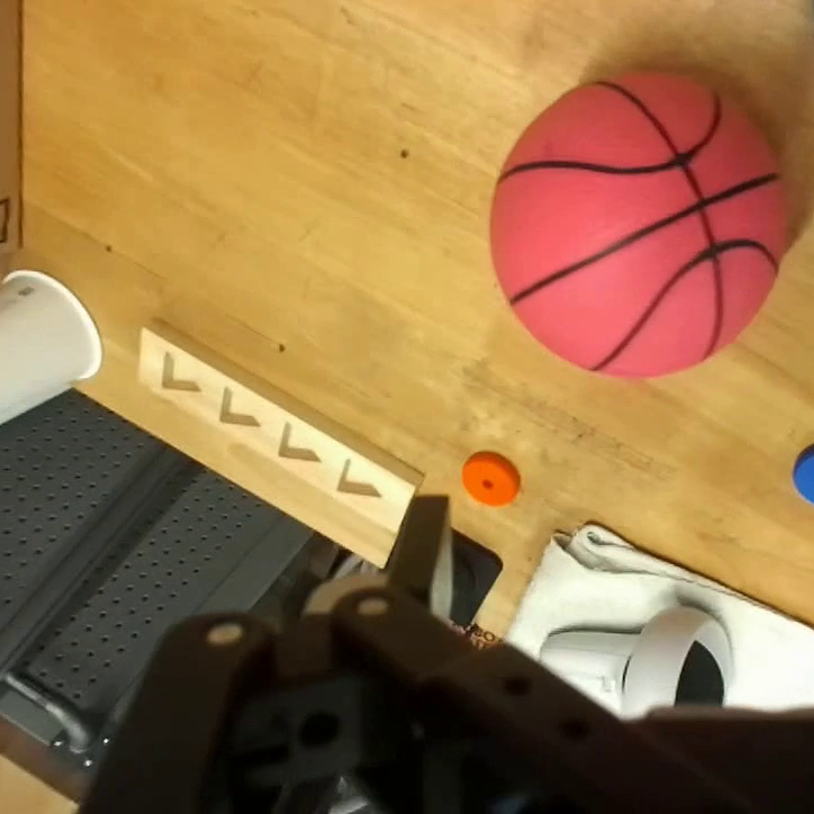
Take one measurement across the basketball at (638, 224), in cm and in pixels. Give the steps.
Real size ≈ 11.2 cm
Endpoints: (515, 144), (761, 305)
Size in the image = √((761 − 515)² + (305 − 144)²) = 294 px
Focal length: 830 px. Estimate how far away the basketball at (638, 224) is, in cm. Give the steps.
Depth = focal length × real size ÷ size in the image = 830 × 11.2 ÷ 294 = 31.6 cm
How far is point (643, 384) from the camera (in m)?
0.45
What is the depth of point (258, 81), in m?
0.44
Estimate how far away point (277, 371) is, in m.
0.55
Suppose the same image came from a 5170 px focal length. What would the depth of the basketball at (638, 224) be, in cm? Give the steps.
Depth = focal length × real size ÷ size in the image = 5170 × 11.2 ÷ 294 = 197.0 cm
